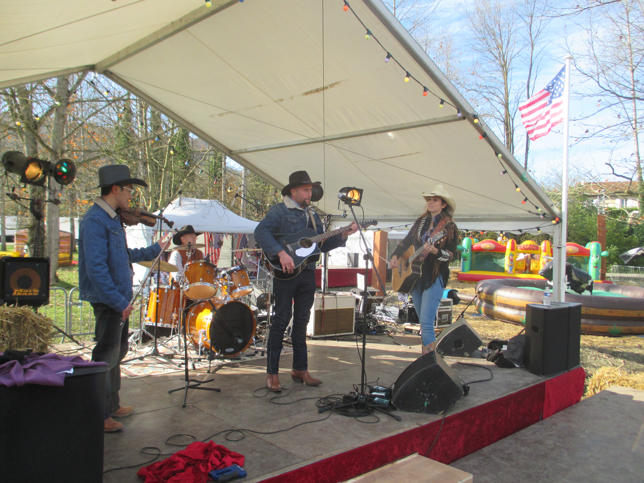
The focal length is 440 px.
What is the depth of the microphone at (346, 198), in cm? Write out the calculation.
Edges: (338, 198), (359, 195)
True size across the line of sight ≈ 18.5 cm
Apparent size = √((359 - 338)² + (198 - 195)²) = 21 px
Depth = focal length × true size / apparent size = 440 × 18.5 / 21 = 387.6 cm
